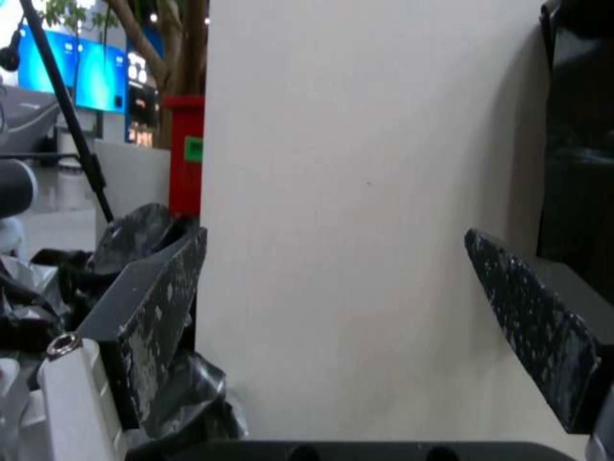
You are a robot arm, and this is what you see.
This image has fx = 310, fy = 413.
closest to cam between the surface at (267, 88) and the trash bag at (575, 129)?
the trash bag at (575, 129)

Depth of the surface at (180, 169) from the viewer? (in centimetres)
approx. 68.3 centimetres

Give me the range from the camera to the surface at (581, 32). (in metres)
approx. 0.312 metres

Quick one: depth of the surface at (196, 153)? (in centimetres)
approx. 67.4 centimetres

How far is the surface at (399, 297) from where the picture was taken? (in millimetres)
approx. 459 millimetres

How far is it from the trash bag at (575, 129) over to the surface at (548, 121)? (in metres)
approx. 0.025 metres

